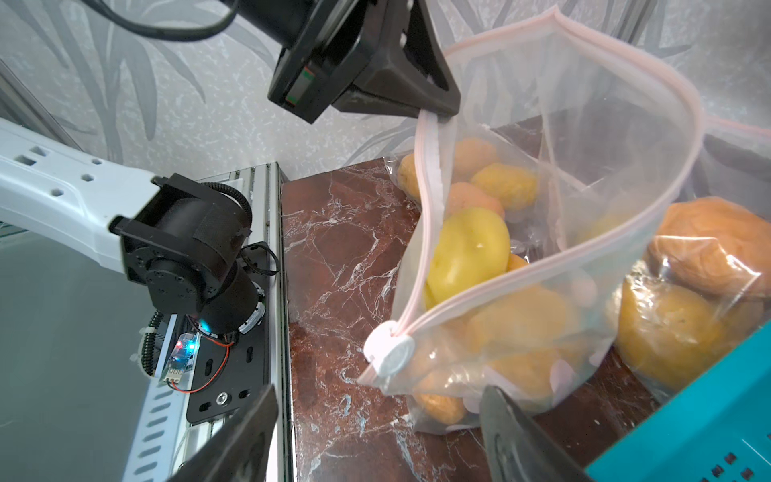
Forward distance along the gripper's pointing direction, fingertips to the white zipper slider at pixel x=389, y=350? Roughly 3.4 centimeters.
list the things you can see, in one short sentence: there are clear bags of yellow and orange fruit-like items, a black gripper, a white and black robot arm, a turquoise container with holes, a metal frame and a marbled tabletop.
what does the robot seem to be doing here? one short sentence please it seems to be handling a clear zip bag of fruit-like items, maybe opening or closing it.
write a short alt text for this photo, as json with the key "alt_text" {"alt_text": "a black robot gripper holding the edge of an open clear bag with yellow and orange fruit-like items inside, on a dark red marbled surface"}
